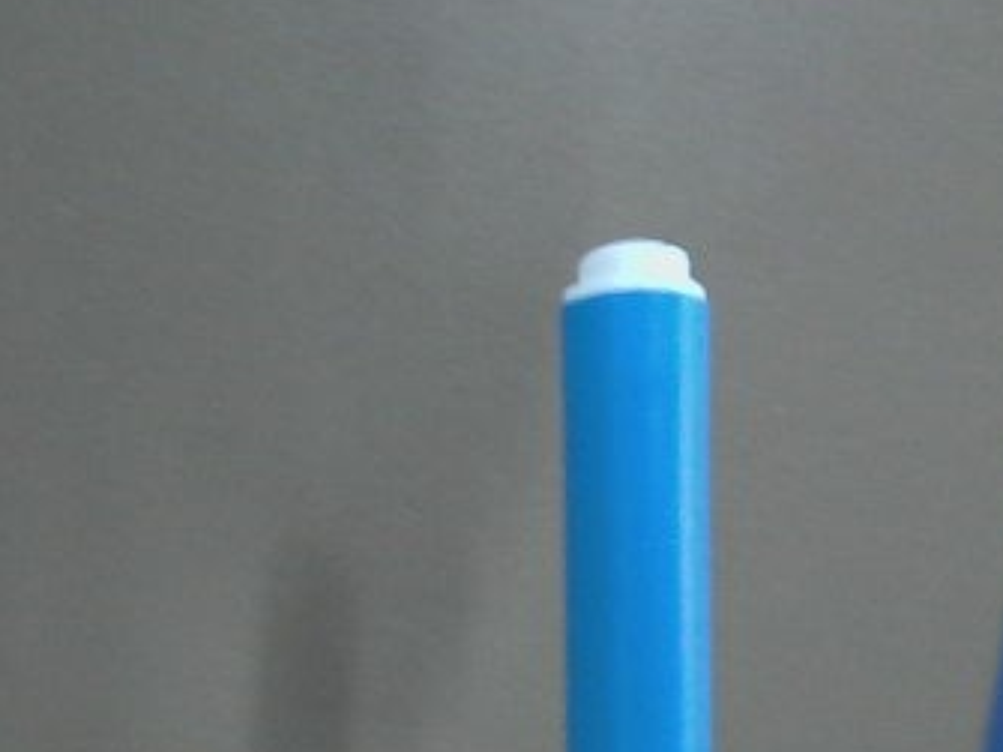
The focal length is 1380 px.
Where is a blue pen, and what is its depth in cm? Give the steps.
Pixel: (633, 304)
Opposite edges: (566, 743), (707, 742)
Apparent span = sqrt((707 - 566)^2 + (743 - 742)^2) = 141 px
Actual span: about 1.5 cm
Depth = focal length * actual span / apparent span = 1380 * 1.5 / 141 = 14.7 cm
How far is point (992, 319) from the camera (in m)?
0.292
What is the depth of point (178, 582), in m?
0.257
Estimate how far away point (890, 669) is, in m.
0.292
